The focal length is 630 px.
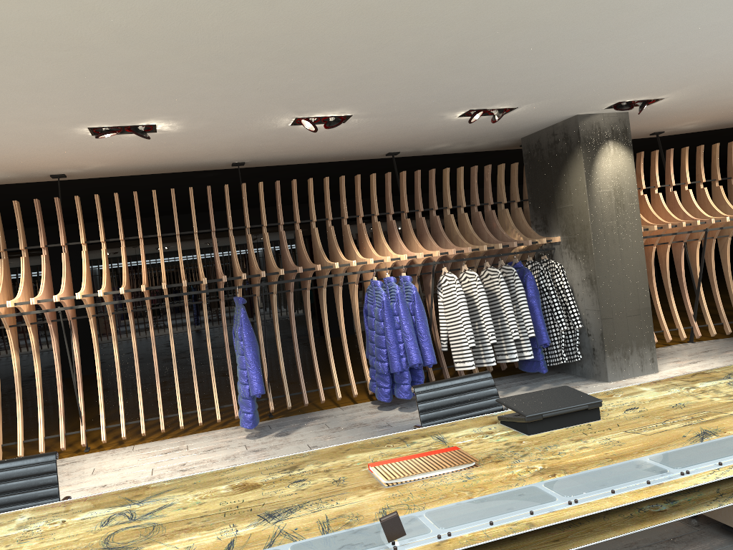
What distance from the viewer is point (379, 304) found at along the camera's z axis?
6.37 metres

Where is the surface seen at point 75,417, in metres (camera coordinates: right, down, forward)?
(-3.70, 1.96, 8.08)

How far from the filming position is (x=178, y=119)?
16.0ft

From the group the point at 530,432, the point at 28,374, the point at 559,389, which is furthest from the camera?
the point at 28,374

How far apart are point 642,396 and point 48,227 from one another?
11801mm

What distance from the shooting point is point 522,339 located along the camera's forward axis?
6661 mm

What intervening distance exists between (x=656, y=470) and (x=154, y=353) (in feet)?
17.8

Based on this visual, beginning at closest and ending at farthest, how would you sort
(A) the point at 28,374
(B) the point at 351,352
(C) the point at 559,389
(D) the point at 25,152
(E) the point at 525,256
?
(C) the point at 559,389 < (D) the point at 25,152 < (E) the point at 525,256 < (B) the point at 351,352 < (A) the point at 28,374

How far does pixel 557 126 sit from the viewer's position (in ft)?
22.5

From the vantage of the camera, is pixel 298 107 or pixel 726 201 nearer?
pixel 298 107

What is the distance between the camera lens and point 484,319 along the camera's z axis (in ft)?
21.1

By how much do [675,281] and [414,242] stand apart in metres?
13.1

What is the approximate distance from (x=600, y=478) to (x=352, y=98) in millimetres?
3518

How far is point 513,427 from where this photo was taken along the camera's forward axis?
2.69 metres

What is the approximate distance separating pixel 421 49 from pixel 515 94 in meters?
1.71

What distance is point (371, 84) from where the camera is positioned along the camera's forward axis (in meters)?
4.52

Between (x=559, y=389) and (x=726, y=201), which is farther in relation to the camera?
(x=726, y=201)

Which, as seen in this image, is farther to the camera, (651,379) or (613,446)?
(651,379)

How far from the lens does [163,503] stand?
229cm

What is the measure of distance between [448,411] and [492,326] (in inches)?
126

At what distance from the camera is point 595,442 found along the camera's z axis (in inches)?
94.4

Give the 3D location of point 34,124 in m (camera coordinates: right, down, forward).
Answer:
(-2.38, -0.99, 4.53)

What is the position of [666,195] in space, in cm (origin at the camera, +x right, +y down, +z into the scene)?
(395, -91, 835)
